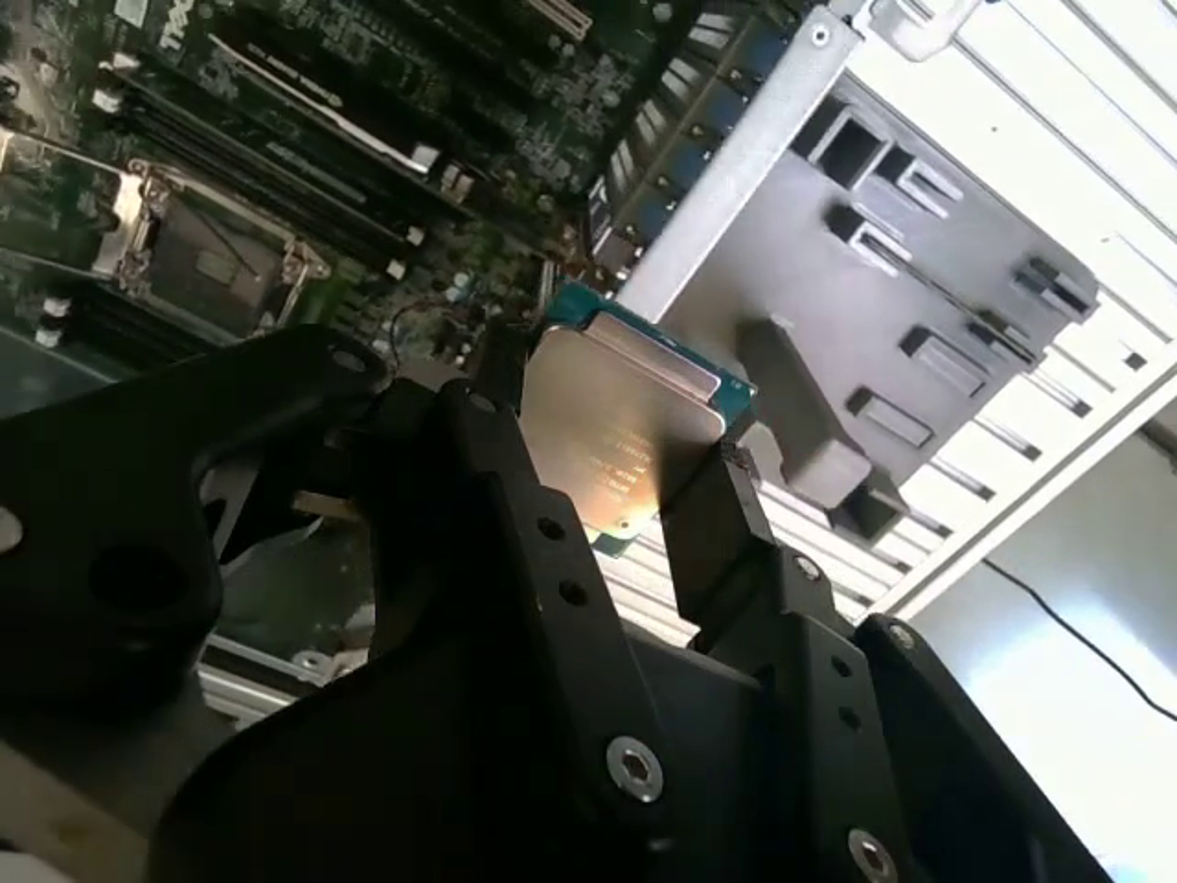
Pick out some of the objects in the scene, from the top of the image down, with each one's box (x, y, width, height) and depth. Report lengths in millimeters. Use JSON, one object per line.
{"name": "green motherboard", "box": [0, 0, 791, 364], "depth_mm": 357}
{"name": "black RAM slot", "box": [213, 7, 243, 168], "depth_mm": 337}
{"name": "black RAM slot", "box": [132, 109, 282, 149], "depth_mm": 360}
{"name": "black RAM slot", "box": [68, 283, 149, 89], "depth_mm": 396}

